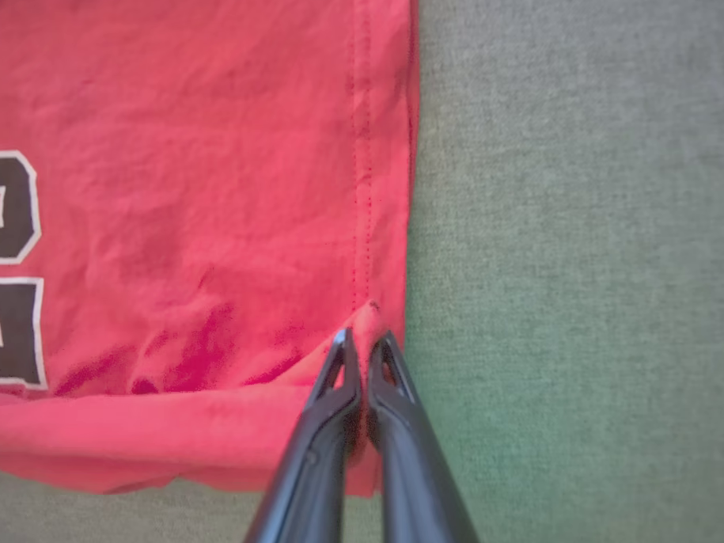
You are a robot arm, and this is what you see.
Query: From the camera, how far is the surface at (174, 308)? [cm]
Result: 13.0 centimeters
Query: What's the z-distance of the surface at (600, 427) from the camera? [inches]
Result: 4.4 inches
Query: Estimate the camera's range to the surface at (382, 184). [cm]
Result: 11.9 centimeters
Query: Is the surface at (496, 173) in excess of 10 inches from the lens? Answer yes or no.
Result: No
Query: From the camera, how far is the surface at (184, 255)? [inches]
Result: 5.2 inches
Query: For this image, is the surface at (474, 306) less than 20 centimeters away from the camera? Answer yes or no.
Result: Yes
